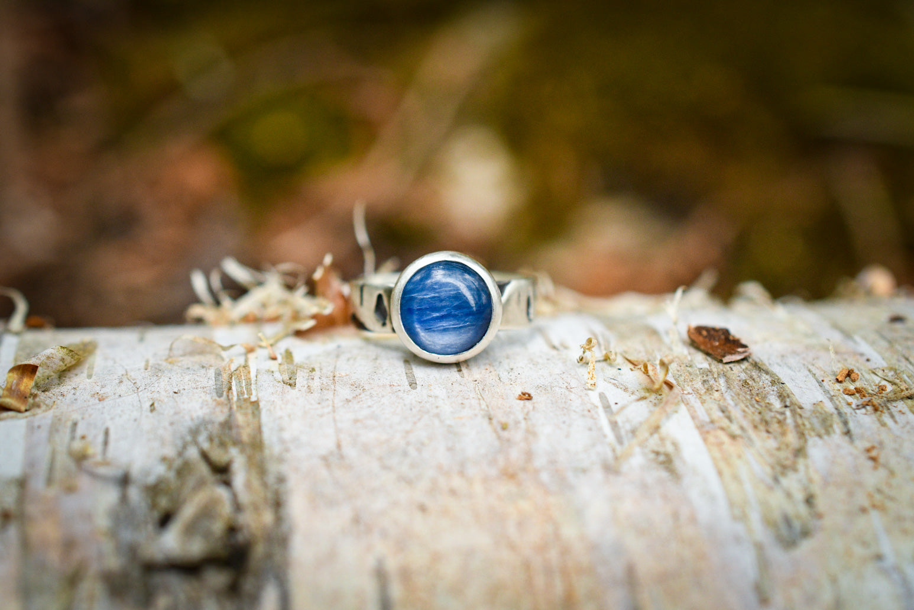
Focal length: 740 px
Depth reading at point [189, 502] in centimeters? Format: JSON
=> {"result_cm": 6.0}
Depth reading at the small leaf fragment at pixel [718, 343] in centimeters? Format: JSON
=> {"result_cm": 8.0}
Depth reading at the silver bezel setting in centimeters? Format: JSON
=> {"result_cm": 8.0}
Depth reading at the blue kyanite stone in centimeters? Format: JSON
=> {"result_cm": 7.9}
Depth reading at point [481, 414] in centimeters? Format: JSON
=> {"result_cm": 6.9}
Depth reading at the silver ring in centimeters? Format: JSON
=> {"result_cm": 7.9}
